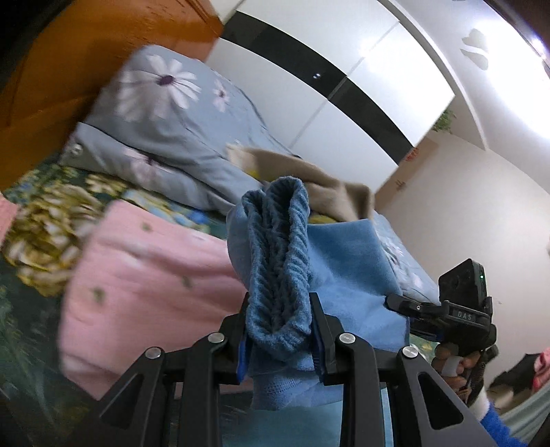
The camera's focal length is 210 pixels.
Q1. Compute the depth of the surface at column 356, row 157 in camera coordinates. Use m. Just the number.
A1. 1.762

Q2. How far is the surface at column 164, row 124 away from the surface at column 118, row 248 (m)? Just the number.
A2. 0.297

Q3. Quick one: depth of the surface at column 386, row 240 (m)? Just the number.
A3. 1.228

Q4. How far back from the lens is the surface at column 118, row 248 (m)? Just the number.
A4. 0.198

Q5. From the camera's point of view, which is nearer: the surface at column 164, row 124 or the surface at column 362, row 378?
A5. surface at column 362, row 378

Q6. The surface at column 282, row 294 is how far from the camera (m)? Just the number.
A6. 0.105

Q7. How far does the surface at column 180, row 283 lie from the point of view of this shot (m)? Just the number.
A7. 0.230

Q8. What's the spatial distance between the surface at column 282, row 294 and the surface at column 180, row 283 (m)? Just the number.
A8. 0.173

